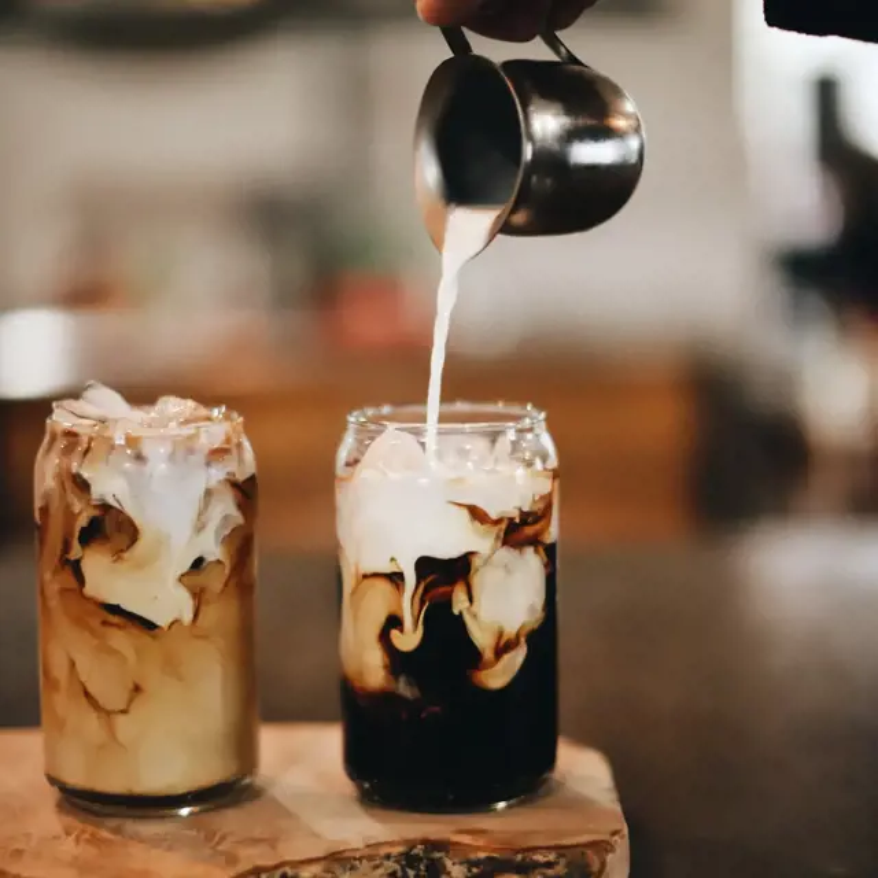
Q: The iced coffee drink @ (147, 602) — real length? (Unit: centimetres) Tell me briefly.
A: 13.2cm.
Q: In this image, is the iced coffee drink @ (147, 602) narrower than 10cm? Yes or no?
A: Yes
